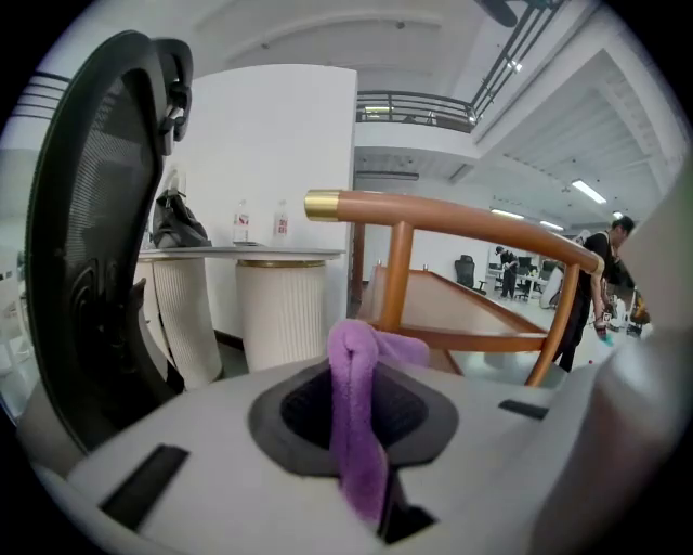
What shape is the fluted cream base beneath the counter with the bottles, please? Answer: It is roughly cylindrical, like a rounded column.
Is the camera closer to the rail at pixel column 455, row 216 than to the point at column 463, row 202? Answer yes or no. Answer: yes
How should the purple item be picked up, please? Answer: Gently pinch a fold and lift.
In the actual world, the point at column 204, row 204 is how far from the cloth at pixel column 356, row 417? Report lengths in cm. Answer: 142.8 cm
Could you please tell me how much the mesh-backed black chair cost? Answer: Sorry, the photo can't show what the chair cost.
